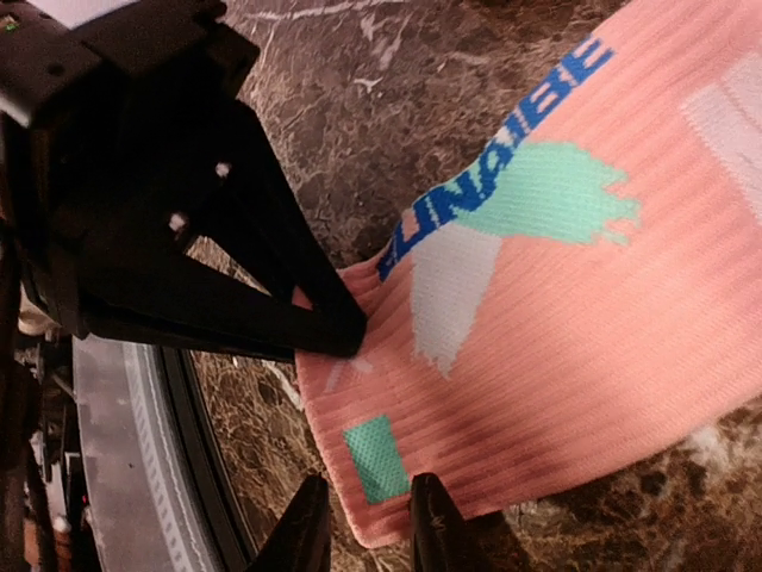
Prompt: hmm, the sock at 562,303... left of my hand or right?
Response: Right

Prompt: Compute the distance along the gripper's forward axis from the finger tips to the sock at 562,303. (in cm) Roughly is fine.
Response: 1 centimetre

